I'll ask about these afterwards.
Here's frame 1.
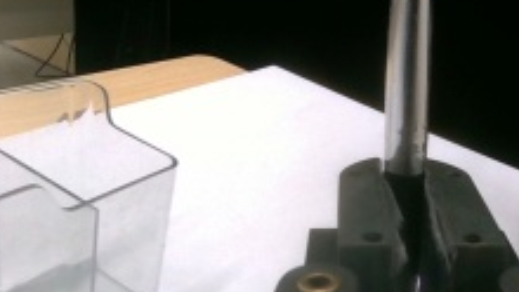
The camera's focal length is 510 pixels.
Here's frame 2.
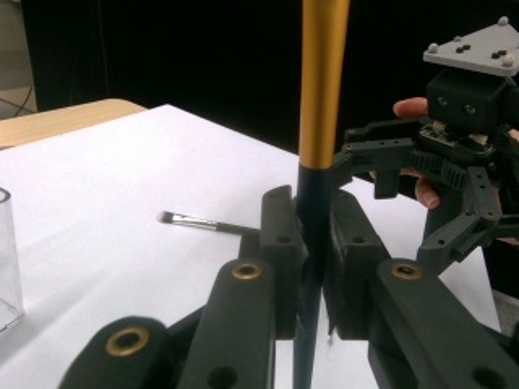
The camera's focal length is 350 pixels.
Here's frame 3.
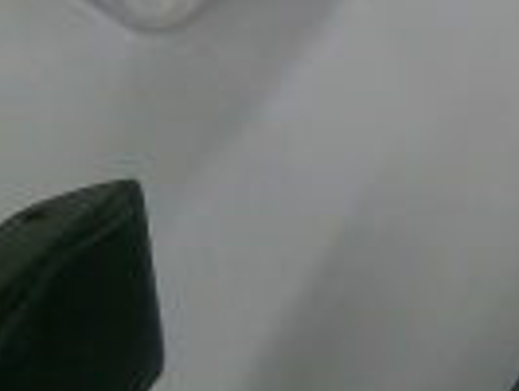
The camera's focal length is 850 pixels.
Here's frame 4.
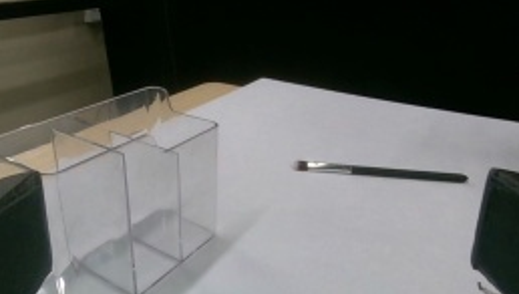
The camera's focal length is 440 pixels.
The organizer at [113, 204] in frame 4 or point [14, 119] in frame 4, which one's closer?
The organizer at [113, 204] in frame 4 is the nearer one.

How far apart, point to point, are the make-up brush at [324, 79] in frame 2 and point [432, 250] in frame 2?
roughly 0.129 metres

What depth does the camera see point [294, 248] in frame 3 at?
Roughly 0.144 metres.

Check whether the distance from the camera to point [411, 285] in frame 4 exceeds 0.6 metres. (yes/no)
No

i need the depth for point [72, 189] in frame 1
The camera is 0.258 metres from point [72, 189] in frame 1.

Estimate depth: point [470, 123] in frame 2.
About 0.221 metres.

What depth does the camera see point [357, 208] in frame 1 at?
Somewhere near 0.085 metres.

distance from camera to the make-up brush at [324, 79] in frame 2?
0.072 metres, roughly.

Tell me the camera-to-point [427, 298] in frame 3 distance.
It's 0.137 metres away.

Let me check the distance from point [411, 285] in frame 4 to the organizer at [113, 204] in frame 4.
Estimated: 0.190 metres.

